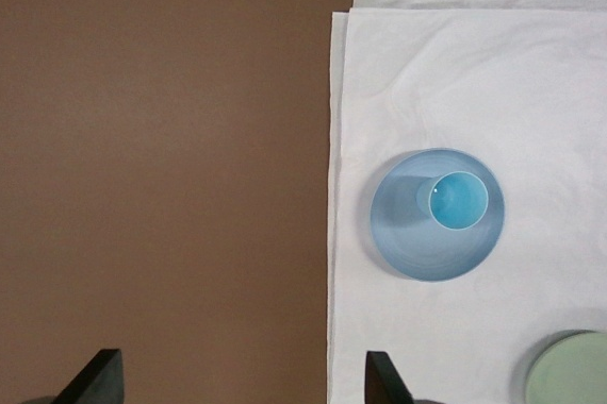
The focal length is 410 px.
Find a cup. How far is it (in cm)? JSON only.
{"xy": [454, 198], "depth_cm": 59.9}
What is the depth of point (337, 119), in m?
0.606
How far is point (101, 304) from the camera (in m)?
0.654
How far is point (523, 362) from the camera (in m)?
0.644
